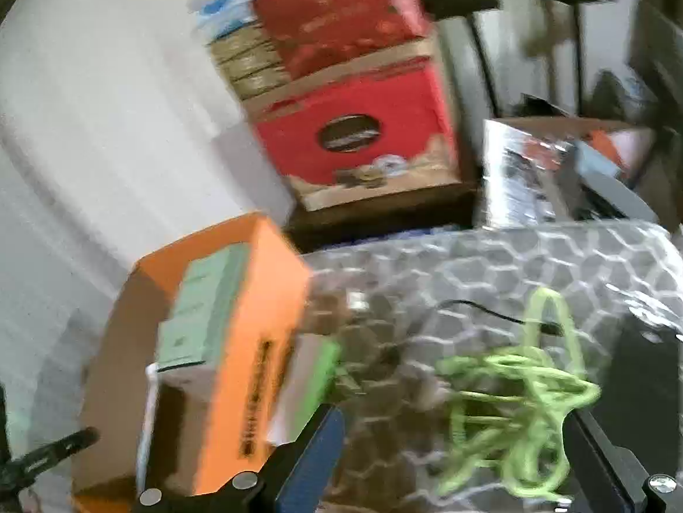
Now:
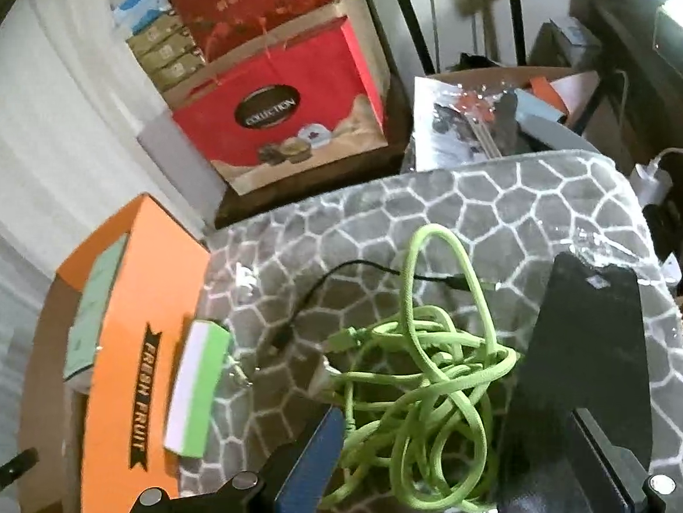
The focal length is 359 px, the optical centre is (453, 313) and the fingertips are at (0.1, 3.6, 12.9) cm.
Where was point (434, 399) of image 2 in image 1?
[531, 417]
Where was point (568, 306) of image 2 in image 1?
[623, 351]
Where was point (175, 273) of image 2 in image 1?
[283, 289]
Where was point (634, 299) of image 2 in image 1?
[674, 351]
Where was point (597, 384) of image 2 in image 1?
[639, 410]
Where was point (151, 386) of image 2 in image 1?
[260, 388]
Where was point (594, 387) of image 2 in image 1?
[636, 412]
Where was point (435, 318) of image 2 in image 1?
[533, 355]
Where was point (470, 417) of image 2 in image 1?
[557, 431]
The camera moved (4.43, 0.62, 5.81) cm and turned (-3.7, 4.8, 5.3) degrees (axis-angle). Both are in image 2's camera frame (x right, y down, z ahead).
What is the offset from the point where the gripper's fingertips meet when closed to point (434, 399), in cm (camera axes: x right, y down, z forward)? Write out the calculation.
In image 1: (531, 417)
Lens distortion: too large to triangulate
Estimated depth: about 14.7 cm
Right of the camera = (x - centre x) * depth / focal length = (434 - 453) * 14.7 / 359 = -0.8 cm
Down from the camera = (y - centre y) * depth / focal length = (399 - 313) * 14.7 / 359 = 3.5 cm
From the fingertips = (right, down, depth) - fingertips = (-0.8, 3.5, 14.7) - (0.1, 3.6, 12.9) = (-0.9, -0.1, 1.8) cm
Would closing now pinch that exact spot? no
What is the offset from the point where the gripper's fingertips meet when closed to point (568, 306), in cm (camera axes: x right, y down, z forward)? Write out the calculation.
In image 1: (623, 351)
Lens distortion: too large to triangulate
Estimated depth: about 17.8 cm
Right of the camera: about 5.9 cm
Down from the camera: about -0.4 cm
From the fingertips = (right, down, depth) - fingertips = (5.9, -0.4, 17.8) - (0.1, 3.6, 12.9) = (5.8, -4.0, 4.9) cm
Would closing now pinch that exact spot? no
